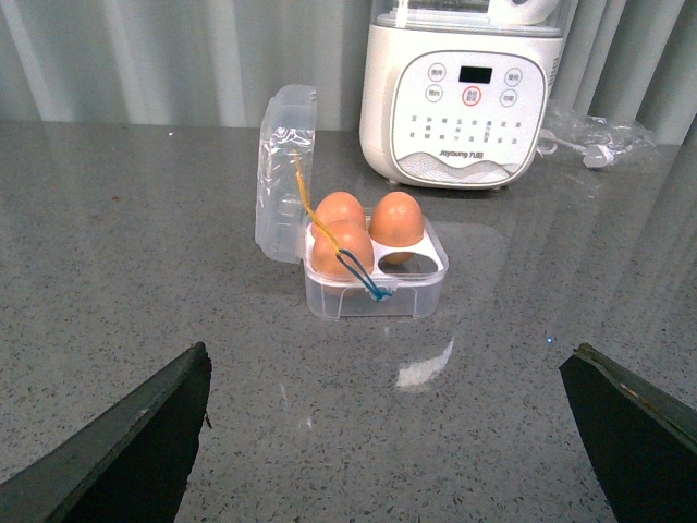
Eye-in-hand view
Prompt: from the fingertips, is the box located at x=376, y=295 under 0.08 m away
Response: No

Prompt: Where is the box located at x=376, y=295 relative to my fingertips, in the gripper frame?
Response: 0.009 m to the right, 0.084 m down, 0.153 m forward

